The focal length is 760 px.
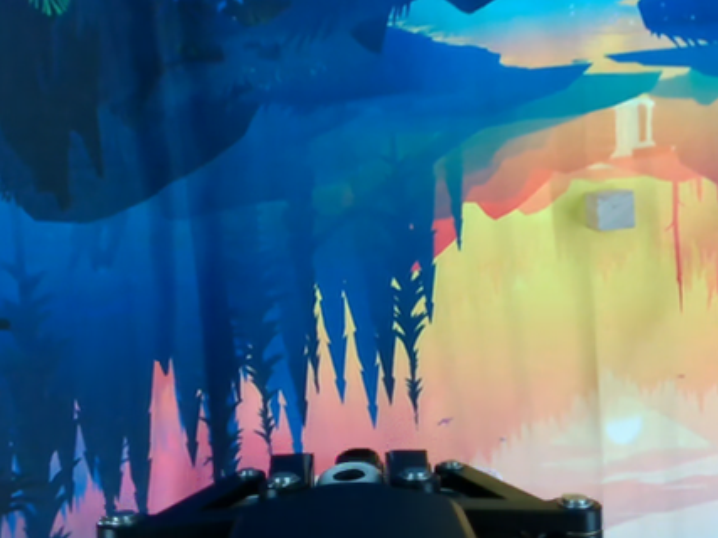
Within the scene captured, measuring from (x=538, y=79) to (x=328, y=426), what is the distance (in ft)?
0.832

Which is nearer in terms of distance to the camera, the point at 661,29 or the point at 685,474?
the point at 661,29

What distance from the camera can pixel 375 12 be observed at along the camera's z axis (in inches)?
17.89

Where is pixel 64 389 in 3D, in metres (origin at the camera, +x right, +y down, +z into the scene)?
(-0.188, 0.077, 0.486)

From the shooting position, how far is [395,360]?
486 mm

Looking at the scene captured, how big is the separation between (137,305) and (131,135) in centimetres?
10.5

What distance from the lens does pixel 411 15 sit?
455 millimetres

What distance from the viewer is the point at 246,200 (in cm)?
46.9

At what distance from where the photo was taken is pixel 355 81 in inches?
18.12

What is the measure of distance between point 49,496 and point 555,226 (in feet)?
1.213

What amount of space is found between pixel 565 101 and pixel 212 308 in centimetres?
25.3

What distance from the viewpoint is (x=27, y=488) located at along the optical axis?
1.625 feet

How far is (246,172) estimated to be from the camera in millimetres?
467

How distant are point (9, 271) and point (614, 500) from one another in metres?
0.413

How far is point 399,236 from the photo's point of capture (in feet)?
1.556

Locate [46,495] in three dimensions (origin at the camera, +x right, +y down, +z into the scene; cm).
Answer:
(-20.4, 14.8, 49.6)

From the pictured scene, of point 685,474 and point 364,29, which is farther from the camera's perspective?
point 685,474

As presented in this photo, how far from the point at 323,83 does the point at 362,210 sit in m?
0.081

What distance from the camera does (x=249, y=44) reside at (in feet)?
1.495

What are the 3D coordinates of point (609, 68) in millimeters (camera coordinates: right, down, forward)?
(151, -121, 460)
